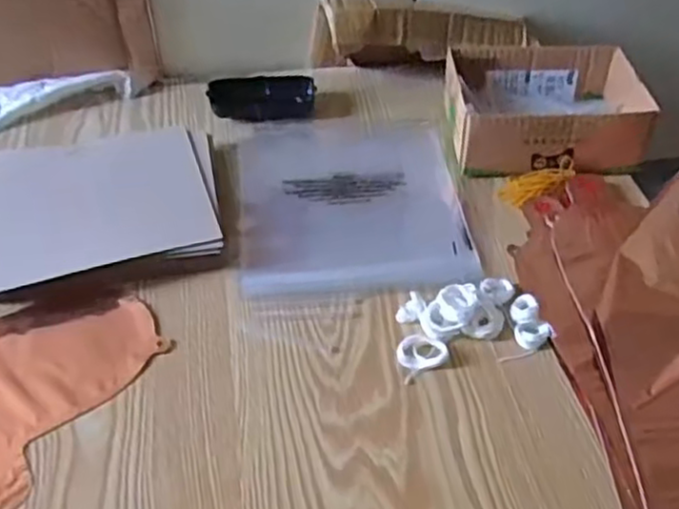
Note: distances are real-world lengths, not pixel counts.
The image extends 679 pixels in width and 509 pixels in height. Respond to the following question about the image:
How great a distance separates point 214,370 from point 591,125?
399mm

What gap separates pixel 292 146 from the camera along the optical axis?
709 millimetres

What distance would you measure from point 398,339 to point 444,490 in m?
0.127

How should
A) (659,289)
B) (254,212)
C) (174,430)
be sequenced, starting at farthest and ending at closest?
(254,212) > (659,289) > (174,430)

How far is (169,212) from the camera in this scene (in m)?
0.617

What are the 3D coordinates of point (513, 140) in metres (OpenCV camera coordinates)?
(0.162, -0.106, 0.632)

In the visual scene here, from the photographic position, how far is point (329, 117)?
756 millimetres

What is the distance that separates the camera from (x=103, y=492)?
1.494 ft

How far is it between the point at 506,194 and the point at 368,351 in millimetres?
228

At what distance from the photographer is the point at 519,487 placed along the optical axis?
0.450 m

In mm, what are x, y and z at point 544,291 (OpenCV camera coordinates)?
(171, 31, 566)

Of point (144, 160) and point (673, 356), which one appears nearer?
point (673, 356)

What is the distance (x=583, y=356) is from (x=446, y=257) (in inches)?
5.54

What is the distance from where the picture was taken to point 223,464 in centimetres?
46.6

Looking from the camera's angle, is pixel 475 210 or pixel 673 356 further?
pixel 475 210

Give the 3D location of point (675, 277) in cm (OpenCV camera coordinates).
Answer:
(26.9, 1.9, 53.5)

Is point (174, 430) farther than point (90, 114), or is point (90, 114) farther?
point (90, 114)

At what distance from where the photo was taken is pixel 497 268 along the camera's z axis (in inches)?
23.14

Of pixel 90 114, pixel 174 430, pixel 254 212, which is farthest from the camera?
pixel 90 114

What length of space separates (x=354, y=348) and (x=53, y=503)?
228 millimetres

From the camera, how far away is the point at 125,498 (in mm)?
452

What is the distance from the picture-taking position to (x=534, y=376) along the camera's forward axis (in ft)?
1.670

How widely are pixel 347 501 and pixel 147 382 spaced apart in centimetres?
17.4
